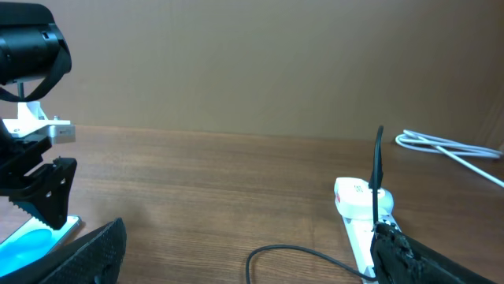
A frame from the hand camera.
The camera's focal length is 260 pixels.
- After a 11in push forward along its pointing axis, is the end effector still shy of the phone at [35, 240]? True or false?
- false
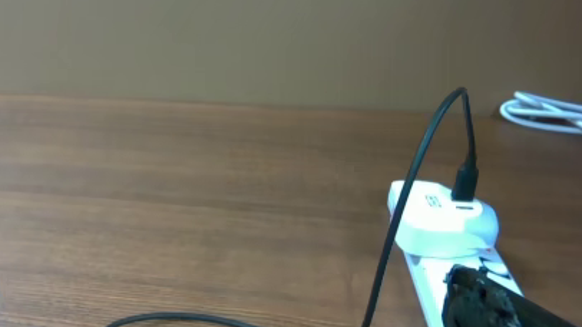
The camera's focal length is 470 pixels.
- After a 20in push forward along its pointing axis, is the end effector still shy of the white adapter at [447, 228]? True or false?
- false
